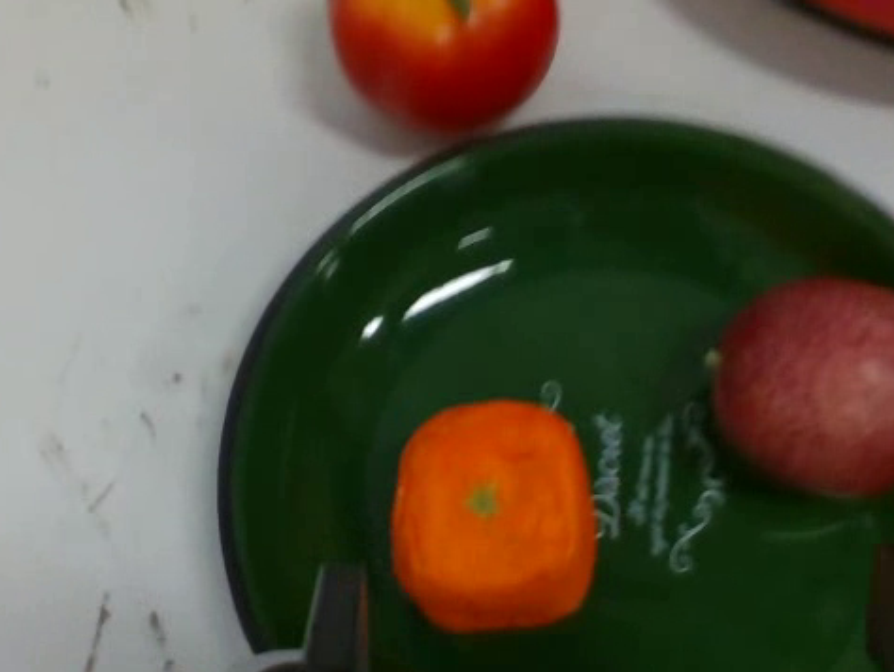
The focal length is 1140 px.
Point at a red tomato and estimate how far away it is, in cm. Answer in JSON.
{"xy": [442, 65], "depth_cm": 33.3}
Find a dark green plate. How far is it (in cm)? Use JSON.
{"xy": [564, 265], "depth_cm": 36.1}
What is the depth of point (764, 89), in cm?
38.3
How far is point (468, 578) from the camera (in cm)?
28.9
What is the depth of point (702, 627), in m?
0.33
